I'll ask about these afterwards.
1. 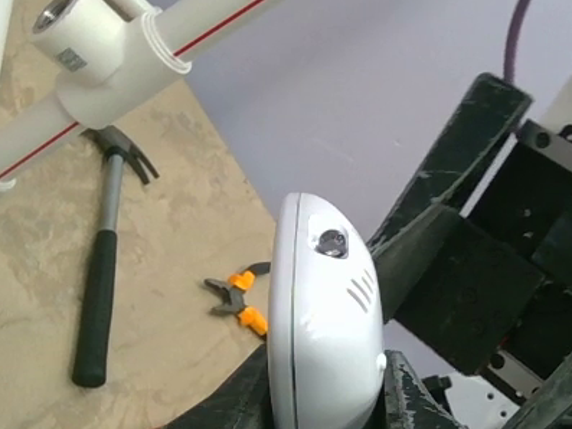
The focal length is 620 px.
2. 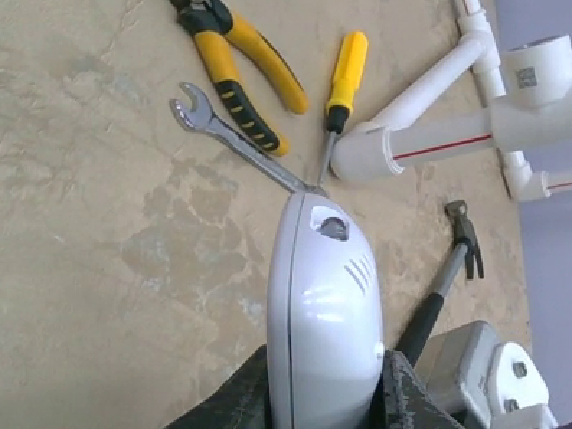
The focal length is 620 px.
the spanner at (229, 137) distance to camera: 35.7 cm
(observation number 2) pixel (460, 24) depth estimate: 70.2 cm
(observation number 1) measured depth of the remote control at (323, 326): 9.8 cm
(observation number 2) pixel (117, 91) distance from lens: 30.5 cm
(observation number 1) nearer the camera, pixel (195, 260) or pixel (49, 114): Pixel (49, 114)
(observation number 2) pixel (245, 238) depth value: 35.7 cm
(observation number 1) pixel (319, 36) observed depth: 76.1 cm
